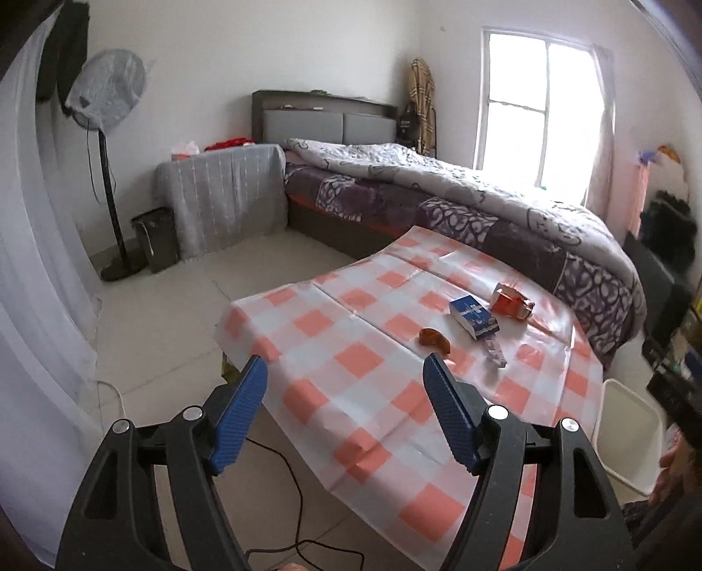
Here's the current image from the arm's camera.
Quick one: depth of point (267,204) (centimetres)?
About 140.1 centimetres from the camera.
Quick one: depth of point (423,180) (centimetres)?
About 97.1 centimetres from the camera.
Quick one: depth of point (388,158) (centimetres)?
About 172.7 centimetres from the camera.
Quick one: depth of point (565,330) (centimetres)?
About 44.9 centimetres from the camera.
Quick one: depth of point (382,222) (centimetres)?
About 99.7 centimetres from the camera.
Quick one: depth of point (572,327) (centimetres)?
About 46.3 centimetres from the camera.
